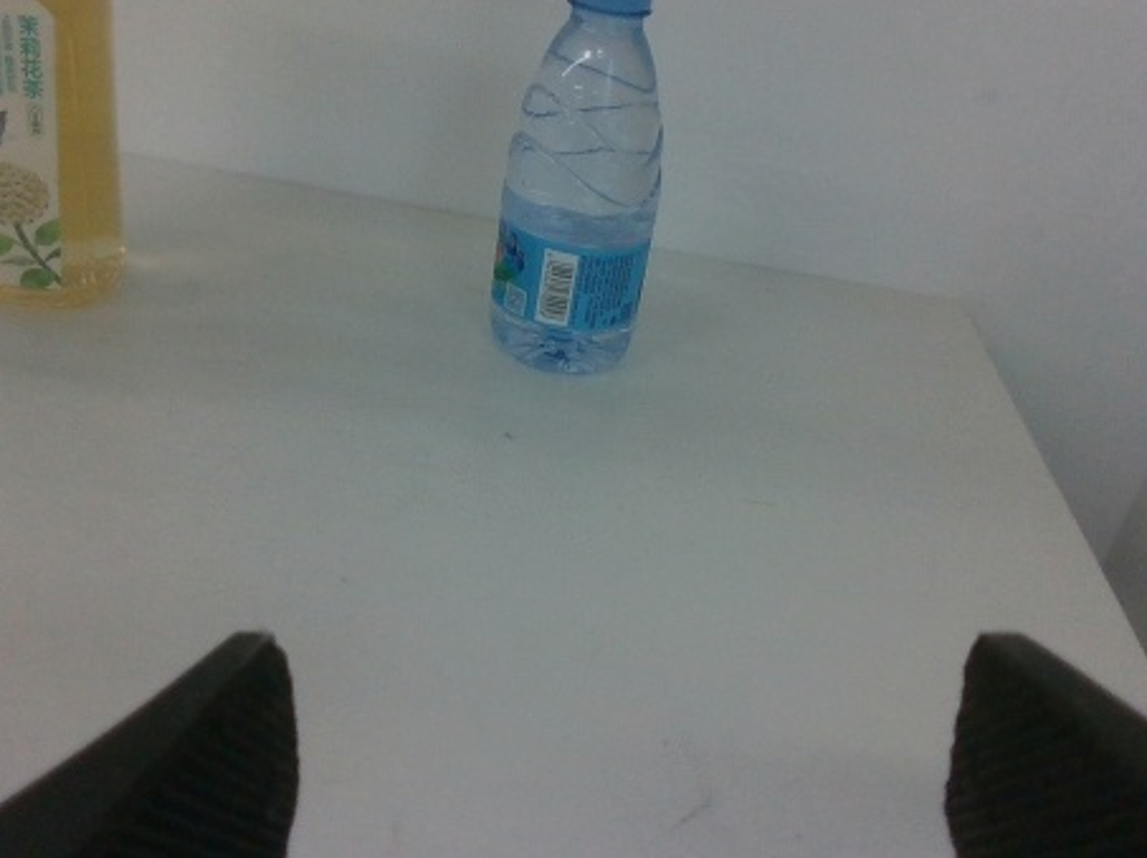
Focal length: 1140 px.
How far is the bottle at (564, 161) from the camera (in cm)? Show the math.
Physical size: about 6.1 cm
Edges: (509, 152), (659, 178)
Apparent size = sqrt((659 - 509)^2 + (178 - 152)^2) = 152 px
Depth = focal length * physical size / apparent size = 1140 * 6.1 / 152 = 45.8 cm
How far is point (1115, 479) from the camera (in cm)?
70.7
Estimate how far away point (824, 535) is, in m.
0.427
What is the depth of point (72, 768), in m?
0.086
